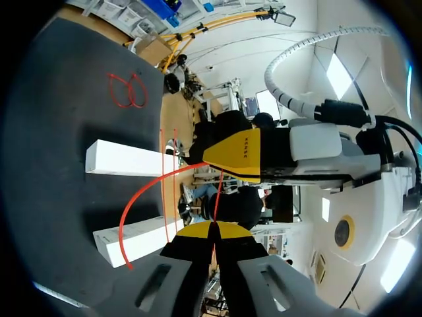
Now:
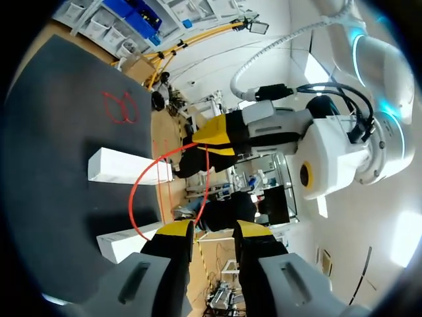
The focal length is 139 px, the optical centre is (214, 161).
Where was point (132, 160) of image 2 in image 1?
[134, 153]
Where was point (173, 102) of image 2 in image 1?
[188, 85]
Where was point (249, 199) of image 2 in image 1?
[256, 193]
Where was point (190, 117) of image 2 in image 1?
[205, 102]
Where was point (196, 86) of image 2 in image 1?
[214, 71]
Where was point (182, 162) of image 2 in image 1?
[192, 151]
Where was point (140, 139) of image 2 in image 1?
[147, 125]
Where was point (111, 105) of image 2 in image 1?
[116, 87]
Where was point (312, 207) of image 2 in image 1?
[316, 208]
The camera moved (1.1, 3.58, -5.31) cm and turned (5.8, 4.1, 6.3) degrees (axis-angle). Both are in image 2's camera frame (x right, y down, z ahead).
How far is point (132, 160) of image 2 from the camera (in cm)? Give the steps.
Same point in image 1: (134, 153)
Lens distortion: too large to triangulate
Depth ≈ 33.7 cm
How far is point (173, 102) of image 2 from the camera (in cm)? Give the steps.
Same point in image 1: (188, 85)
Lens distortion: too large to triangulate
Depth ≈ 236.5 cm
